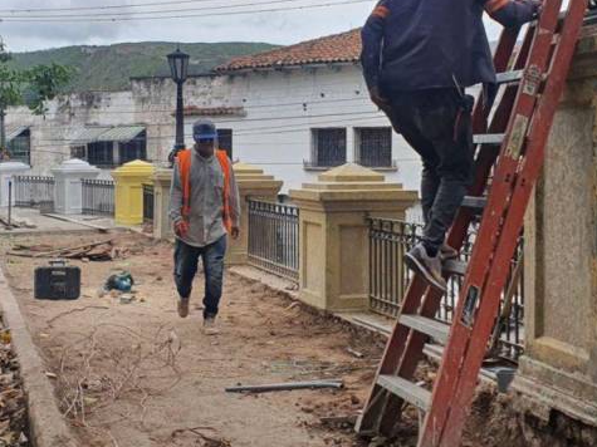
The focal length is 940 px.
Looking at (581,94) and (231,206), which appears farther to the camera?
(231,206)

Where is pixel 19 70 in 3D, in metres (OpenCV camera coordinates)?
(-5.63, -3.08, 18.92)

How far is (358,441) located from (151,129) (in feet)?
136

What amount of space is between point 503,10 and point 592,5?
19.6 inches

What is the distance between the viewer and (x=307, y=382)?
660cm

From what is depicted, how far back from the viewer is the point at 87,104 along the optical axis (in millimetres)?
47845

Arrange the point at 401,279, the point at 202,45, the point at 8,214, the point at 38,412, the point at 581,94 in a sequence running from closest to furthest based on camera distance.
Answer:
1. the point at 581,94
2. the point at 38,412
3. the point at 401,279
4. the point at 8,214
5. the point at 202,45

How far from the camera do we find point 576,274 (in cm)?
433

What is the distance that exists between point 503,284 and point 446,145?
0.74 metres

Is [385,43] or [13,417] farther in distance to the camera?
[13,417]

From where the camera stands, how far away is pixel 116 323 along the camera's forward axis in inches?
360

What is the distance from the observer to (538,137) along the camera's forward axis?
4.20m

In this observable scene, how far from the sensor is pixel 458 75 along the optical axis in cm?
438

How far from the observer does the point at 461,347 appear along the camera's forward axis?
13.8 feet

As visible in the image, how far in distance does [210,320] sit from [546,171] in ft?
15.6

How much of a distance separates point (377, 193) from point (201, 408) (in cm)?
340

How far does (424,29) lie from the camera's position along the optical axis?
4.37 metres

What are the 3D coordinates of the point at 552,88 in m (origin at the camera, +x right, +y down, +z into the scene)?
(1.13, -0.60, 4.14)

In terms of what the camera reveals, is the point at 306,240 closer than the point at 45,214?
Yes

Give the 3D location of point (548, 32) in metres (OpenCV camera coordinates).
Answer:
(1.12, -0.86, 4.15)

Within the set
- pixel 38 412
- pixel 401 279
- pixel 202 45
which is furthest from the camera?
pixel 202 45

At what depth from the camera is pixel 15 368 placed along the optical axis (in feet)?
22.9

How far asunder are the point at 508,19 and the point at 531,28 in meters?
0.31
